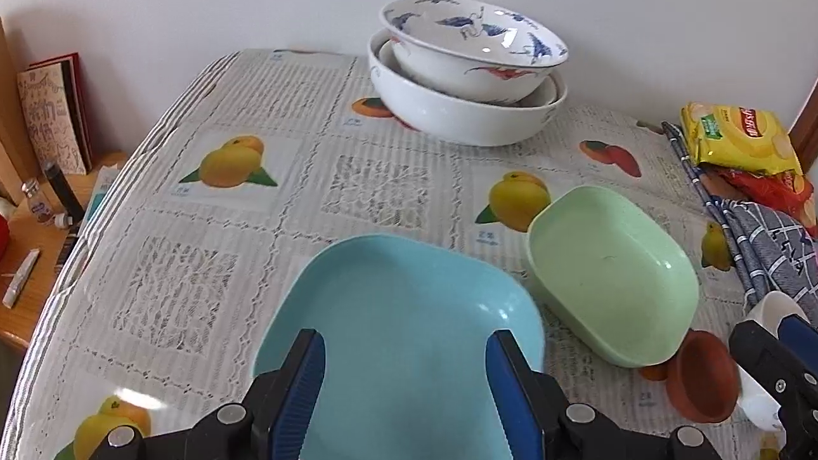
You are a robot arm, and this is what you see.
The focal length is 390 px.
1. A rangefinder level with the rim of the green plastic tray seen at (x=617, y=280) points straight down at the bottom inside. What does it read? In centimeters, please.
2.8
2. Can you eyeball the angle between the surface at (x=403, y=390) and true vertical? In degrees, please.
88
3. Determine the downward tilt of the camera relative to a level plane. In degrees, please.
50
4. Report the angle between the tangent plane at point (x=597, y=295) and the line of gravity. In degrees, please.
90
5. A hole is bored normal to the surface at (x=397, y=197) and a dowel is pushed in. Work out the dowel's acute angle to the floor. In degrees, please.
90
